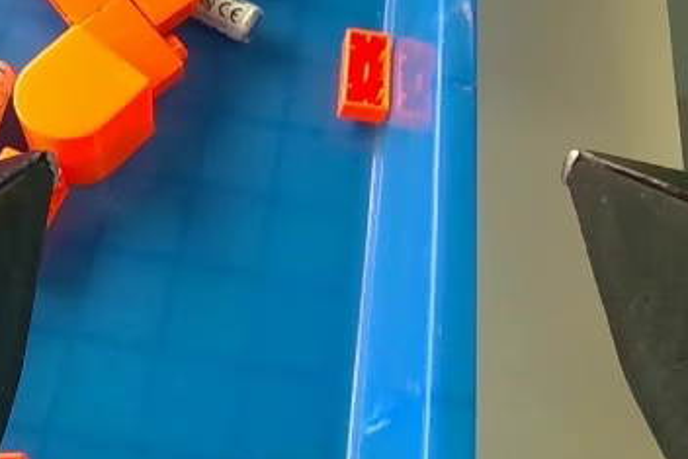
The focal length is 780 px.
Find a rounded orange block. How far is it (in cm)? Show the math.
Location: (83, 102)
Endpoints: (34, 59), (130, 154)
Size in pixels = sqrt((130 - 34)^2 + (154 - 59)^2) = 135 px
True size ≈ 3.7 cm
Distance from the camera = focal length * true size / size in pixels = 780 * 3.7 / 135 = 21.4 cm
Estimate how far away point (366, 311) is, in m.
0.210
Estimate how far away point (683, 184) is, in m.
0.081
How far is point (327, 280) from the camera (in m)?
0.215
